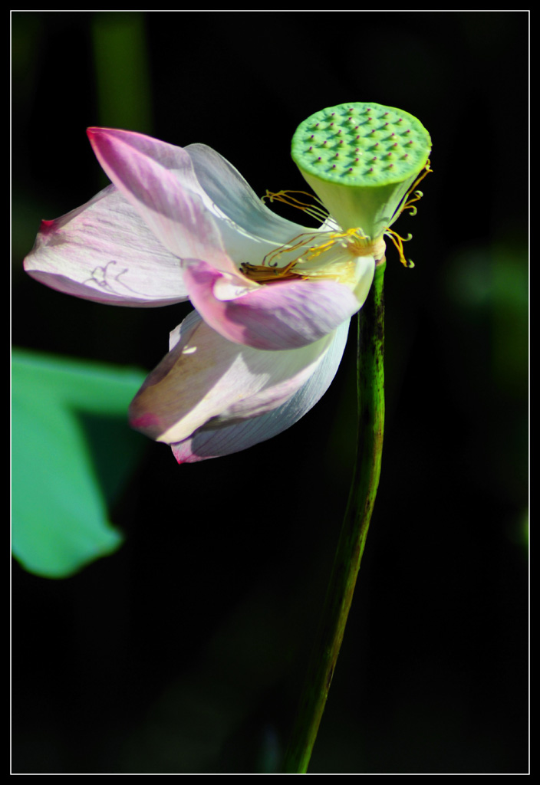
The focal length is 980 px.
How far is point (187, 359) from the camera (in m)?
0.374
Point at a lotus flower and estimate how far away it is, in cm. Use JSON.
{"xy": [225, 282], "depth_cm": 34.5}
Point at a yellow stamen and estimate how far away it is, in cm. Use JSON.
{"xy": [299, 204], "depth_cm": 41.0}
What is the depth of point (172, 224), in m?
0.336
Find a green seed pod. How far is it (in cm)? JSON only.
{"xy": [362, 162], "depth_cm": 36.1}
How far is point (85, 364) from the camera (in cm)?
59.5
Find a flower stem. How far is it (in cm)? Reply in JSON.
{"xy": [350, 524], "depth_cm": 39.9}
